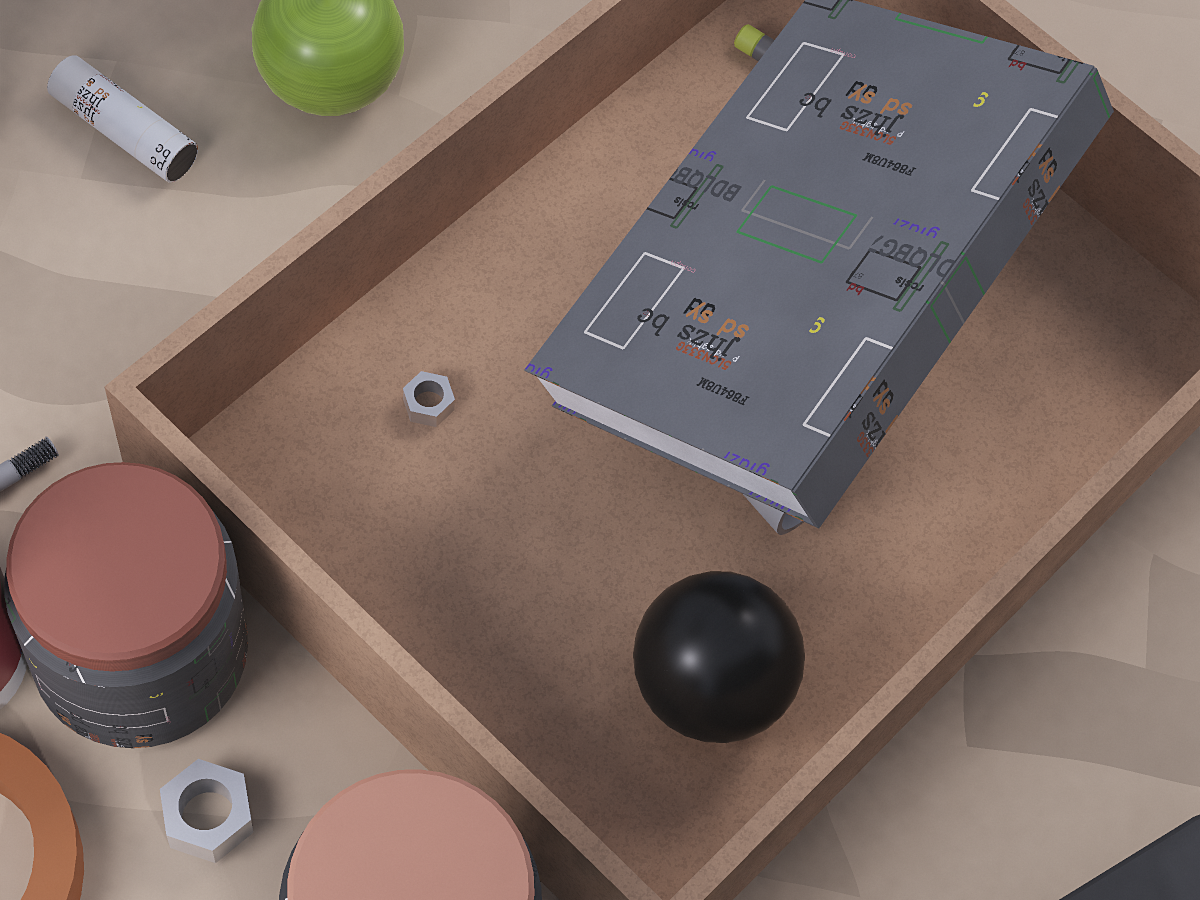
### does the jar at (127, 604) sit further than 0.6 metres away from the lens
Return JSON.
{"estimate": true}

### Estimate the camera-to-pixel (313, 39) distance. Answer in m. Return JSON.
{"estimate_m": 1.020}

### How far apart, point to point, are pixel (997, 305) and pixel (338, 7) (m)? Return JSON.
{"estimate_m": 0.313}

